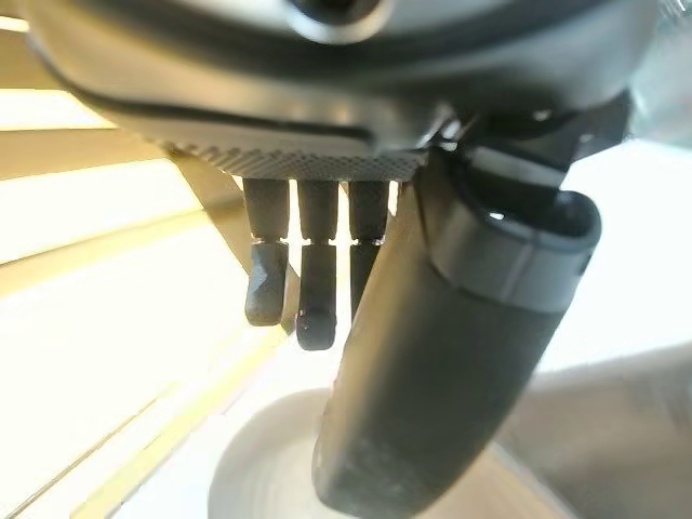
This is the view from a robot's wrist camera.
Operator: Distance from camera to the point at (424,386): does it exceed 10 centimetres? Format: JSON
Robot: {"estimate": false}
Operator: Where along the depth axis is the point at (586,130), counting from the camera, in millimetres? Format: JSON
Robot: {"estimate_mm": 52}
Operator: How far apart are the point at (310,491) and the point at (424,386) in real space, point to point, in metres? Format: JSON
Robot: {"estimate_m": 0.182}
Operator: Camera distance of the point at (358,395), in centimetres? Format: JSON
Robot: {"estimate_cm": 7.7}
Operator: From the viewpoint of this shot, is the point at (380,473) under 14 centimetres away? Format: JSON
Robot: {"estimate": true}
